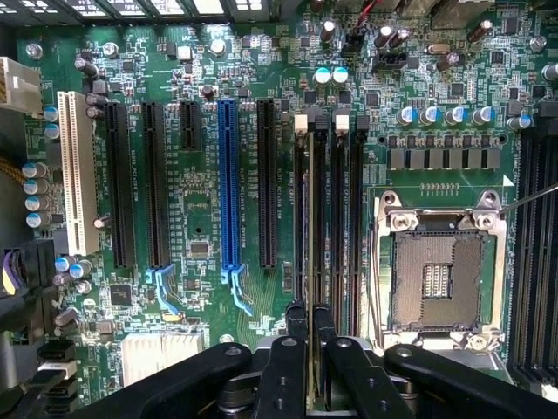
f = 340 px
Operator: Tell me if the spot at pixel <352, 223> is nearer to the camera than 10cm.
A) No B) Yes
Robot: A)
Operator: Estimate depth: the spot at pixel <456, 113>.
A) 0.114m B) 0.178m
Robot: B)
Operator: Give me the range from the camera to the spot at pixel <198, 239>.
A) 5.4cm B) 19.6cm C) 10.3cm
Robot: B)
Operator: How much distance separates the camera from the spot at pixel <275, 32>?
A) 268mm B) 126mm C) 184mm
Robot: C)
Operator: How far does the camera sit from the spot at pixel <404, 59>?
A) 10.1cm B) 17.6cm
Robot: B)
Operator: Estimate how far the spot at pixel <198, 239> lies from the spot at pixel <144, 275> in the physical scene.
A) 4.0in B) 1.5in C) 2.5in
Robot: B)
